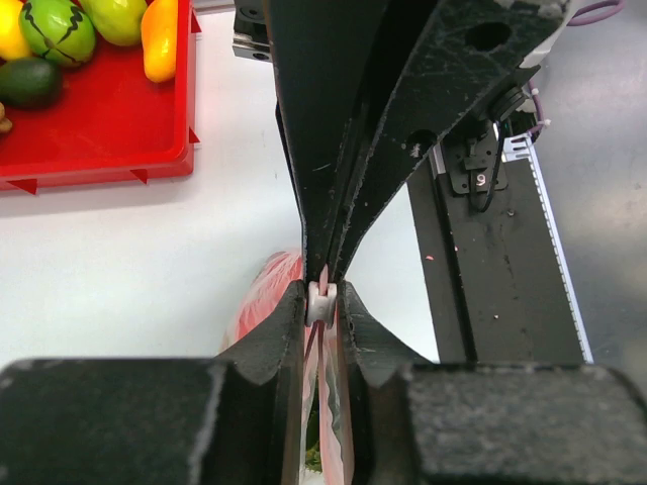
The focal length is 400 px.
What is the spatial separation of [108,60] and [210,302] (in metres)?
0.381

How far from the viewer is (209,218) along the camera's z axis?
496mm

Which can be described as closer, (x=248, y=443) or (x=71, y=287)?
(x=248, y=443)

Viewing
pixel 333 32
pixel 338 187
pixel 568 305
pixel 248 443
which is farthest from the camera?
pixel 568 305

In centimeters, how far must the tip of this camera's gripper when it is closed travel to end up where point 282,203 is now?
36.0

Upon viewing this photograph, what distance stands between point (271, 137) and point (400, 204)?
0.191 meters

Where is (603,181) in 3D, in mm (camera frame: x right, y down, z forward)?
(349, -82, 495)

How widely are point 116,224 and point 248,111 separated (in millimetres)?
225

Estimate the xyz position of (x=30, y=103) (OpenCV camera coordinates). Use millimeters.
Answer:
(-392, -189, 518)

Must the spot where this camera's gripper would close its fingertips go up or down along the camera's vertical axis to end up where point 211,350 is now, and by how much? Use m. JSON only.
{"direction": "down", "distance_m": 0.103}

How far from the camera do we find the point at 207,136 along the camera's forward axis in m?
0.524

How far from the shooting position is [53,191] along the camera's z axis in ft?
1.672

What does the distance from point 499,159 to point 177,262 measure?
1.352 feet

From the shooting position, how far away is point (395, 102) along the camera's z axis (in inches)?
3.24

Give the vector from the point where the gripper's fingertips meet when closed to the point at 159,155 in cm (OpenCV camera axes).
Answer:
(-18.3, -11.8, 28.4)

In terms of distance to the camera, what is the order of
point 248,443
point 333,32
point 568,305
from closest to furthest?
point 248,443 → point 333,32 → point 568,305

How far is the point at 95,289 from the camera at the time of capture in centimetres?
47.7

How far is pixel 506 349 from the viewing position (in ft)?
1.464

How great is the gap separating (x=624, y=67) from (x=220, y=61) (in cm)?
55.6

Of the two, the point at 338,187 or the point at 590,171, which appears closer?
the point at 338,187

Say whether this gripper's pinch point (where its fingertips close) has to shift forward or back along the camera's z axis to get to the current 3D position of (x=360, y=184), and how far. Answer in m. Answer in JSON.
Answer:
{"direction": "back", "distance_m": 0.045}

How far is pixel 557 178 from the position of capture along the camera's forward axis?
497 mm

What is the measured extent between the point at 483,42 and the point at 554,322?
46.6 cm

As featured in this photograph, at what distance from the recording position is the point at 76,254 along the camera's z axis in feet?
1.602

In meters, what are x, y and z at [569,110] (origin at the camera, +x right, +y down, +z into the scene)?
(0.323, -0.180, 0.520)

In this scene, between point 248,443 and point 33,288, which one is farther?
point 33,288

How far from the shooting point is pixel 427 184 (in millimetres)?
507
